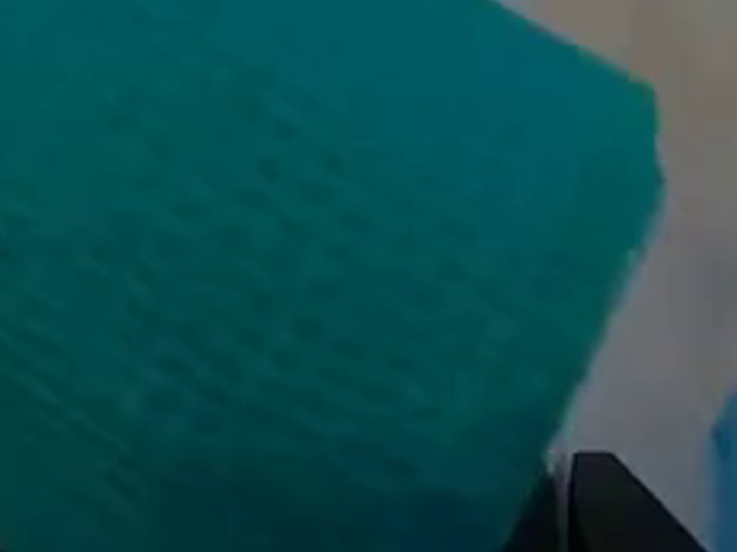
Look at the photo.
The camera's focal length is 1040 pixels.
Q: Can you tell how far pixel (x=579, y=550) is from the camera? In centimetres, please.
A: 8.1 cm
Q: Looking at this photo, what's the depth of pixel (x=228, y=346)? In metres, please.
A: 0.071 m
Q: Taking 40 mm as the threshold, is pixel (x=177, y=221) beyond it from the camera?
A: yep
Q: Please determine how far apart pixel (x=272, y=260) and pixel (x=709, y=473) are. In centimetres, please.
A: 24.9 cm
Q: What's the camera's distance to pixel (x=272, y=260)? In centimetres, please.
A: 7.0 cm
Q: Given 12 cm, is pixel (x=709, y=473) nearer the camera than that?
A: nope
